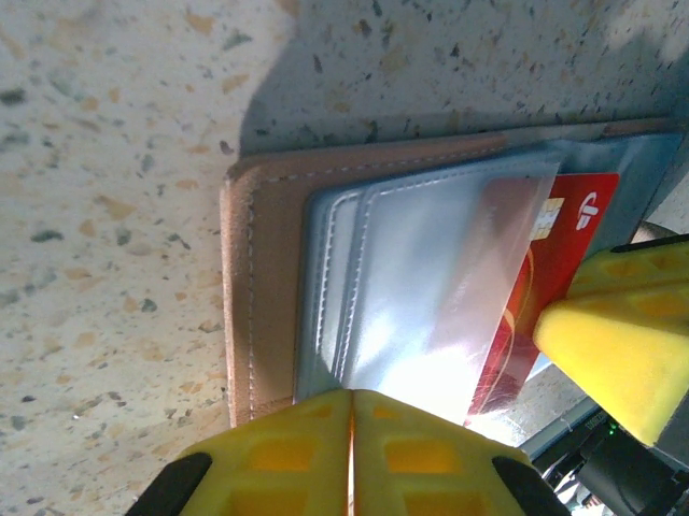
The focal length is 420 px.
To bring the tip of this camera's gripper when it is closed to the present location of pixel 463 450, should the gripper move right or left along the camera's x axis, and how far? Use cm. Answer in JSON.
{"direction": "right", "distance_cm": 1.7}

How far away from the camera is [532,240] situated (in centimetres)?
10.3

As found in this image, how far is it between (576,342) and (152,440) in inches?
4.38

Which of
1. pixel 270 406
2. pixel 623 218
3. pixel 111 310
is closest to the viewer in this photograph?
pixel 111 310

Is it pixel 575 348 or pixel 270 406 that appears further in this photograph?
pixel 575 348

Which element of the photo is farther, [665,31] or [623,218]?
[623,218]

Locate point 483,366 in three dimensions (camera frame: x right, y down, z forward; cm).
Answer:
(4.2, 3.3, 12.6)

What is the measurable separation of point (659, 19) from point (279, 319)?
11.9 cm

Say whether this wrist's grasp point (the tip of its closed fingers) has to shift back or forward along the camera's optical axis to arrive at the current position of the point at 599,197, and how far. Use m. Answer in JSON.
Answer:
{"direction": "forward", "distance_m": 0.018}

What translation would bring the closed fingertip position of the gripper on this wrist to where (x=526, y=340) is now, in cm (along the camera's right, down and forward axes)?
(5.7, -0.8, 4.0)

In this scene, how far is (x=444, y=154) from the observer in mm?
76

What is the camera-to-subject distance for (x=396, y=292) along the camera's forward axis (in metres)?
0.084

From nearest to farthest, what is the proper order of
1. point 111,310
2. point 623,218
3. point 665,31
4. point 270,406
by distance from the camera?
point 111,310, point 270,406, point 665,31, point 623,218

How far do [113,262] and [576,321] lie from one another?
0.117 m

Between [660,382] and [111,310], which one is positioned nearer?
[111,310]

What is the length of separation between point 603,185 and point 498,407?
0.291ft

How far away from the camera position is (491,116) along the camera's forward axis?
8.6 centimetres

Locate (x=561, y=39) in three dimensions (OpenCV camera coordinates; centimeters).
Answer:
(4.5, -4.5, 8.6)

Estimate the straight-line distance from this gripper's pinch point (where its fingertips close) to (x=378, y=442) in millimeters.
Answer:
27

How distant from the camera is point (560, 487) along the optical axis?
386mm

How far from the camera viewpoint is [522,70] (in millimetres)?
84

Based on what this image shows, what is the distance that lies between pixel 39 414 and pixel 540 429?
303 mm

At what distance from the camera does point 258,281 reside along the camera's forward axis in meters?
0.068

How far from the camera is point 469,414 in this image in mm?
143

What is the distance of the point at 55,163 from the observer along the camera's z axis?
46mm

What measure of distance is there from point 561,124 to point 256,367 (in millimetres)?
91

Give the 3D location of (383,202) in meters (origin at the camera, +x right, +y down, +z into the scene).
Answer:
(0.007, -0.009, 0.070)
